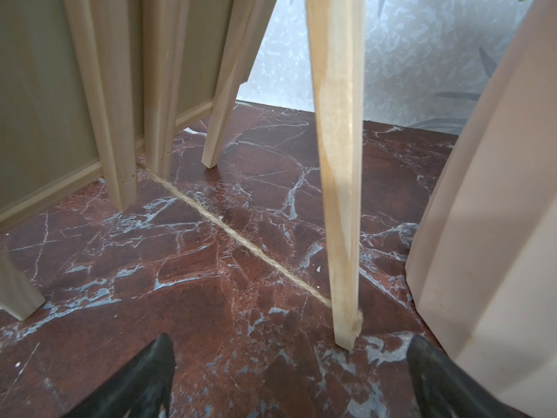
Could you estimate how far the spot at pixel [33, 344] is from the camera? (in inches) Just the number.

6

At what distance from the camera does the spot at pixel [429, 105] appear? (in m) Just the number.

0.40

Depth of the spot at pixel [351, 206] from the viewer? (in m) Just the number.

0.09

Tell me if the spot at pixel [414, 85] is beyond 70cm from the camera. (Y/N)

N

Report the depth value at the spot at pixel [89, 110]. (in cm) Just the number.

11

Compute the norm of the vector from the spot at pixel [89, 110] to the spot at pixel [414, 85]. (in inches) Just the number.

17

